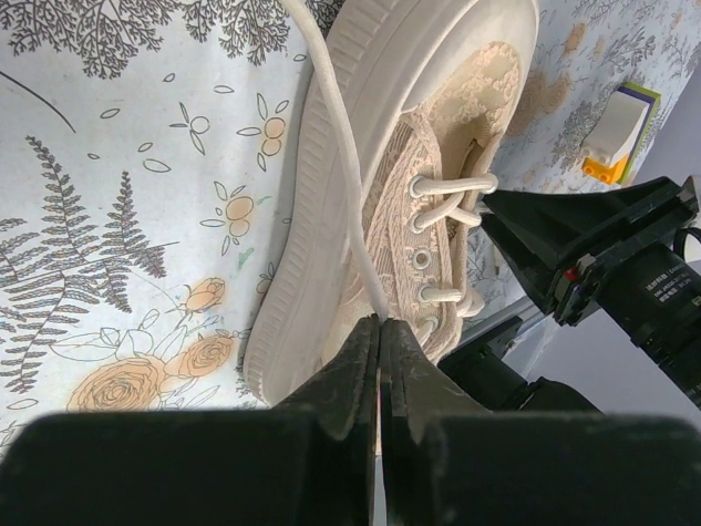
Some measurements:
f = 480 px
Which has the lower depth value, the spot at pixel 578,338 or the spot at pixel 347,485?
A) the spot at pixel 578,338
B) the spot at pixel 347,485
B
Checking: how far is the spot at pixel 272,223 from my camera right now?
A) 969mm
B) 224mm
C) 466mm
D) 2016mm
B
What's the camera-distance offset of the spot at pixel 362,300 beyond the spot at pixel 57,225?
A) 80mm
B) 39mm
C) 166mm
B
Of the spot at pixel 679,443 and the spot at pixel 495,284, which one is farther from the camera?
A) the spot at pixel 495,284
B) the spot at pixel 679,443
A
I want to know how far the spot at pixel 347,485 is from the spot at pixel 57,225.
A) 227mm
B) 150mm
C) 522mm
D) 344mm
B
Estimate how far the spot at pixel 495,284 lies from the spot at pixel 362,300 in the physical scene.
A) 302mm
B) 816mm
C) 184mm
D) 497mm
A
